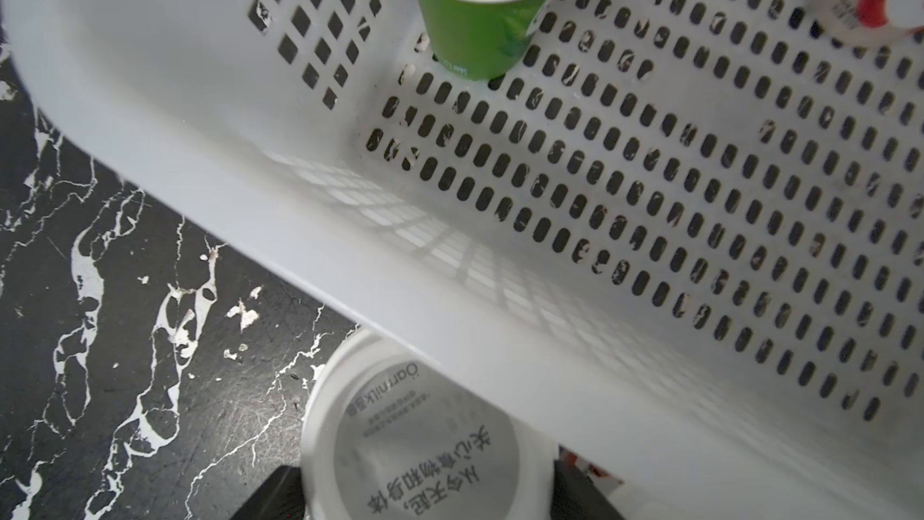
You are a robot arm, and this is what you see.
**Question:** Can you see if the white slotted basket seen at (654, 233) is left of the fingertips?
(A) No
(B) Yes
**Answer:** (A)

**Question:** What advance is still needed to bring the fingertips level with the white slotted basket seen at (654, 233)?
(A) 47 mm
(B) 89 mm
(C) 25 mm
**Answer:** (B)

